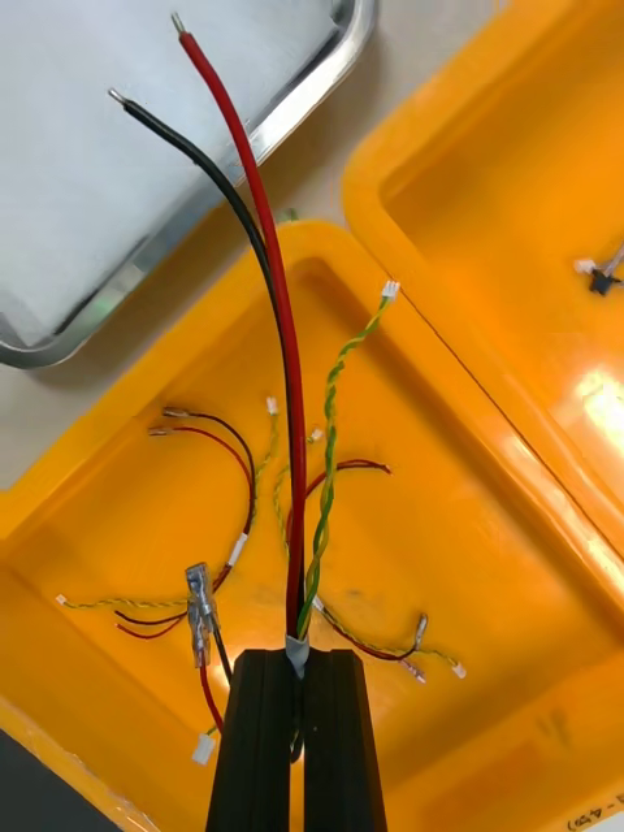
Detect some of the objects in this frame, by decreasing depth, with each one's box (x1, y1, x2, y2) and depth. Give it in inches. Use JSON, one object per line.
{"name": "yellow plastic tray", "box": [0, 224, 624, 832], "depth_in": 12.0}
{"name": "yellow plastic tray", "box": [344, 0, 624, 555], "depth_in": 10.2}
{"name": "silver metal tray", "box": [0, 0, 378, 369], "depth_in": 8.5}

